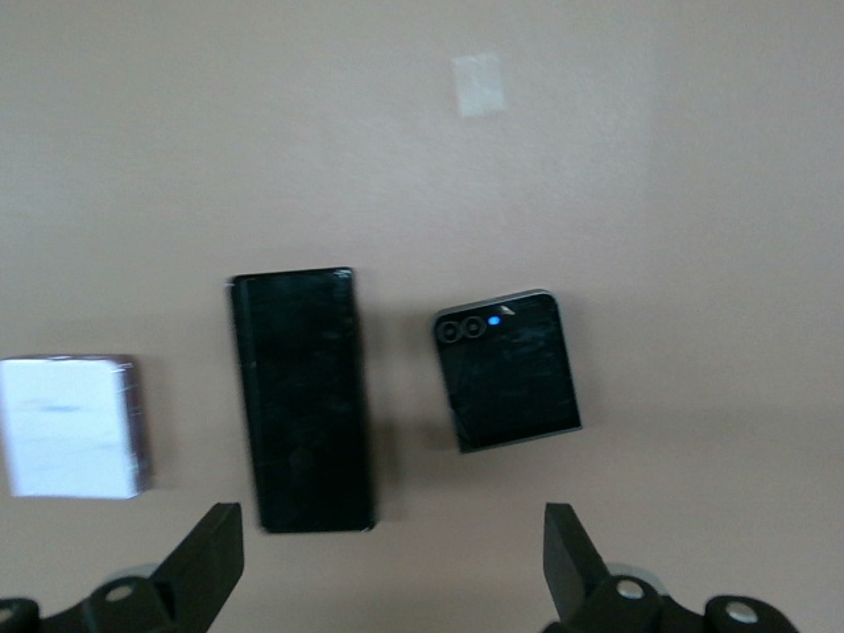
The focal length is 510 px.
In the camera's view, shifting the gripper which way, left or right, would widen the sideways gap to the pale lilac-white phone near (70, 425)?
[A] left
[B] right
[B] right

If a tool sweeps the small squarish black phone near (508, 373) rightward in the camera image, does the small squarish black phone near (508, 373) get closer to the long slim black phone near (301, 397)?
[A] yes
[B] no
[B] no

Turn this picture upside down. Is the long slim black phone near (301, 397) then on the left or right of the small squarish black phone near (508, 373)?
[A] left
[B] right
[B] right

Would pushing the pale lilac-white phone near (70, 425) toward the gripper mean moving it rightward in the camera's view?
[A] no
[B] yes
[B] yes

